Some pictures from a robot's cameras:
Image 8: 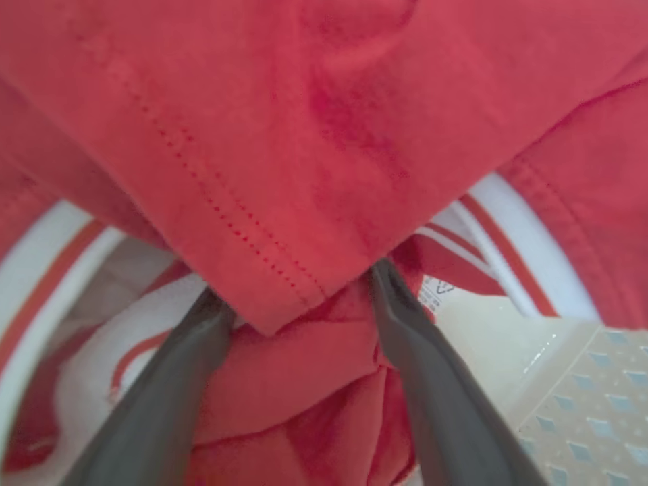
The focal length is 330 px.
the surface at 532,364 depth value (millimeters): 151
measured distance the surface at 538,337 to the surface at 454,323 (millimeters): 42
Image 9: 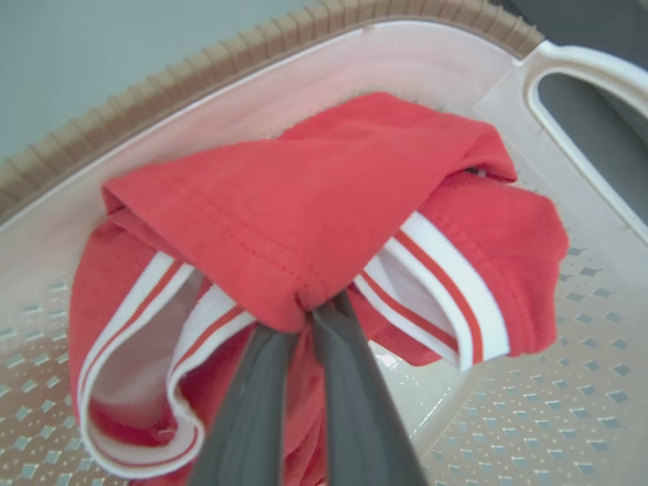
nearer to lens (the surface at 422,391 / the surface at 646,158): surface at 422,391
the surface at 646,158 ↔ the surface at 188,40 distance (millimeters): 393
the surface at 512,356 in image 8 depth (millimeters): 150
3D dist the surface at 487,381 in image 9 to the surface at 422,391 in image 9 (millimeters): 43
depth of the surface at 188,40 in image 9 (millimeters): 262
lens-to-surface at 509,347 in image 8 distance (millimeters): 150
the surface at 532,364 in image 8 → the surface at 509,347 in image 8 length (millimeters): 14
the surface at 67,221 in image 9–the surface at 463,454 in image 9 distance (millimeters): 226
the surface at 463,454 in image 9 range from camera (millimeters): 180
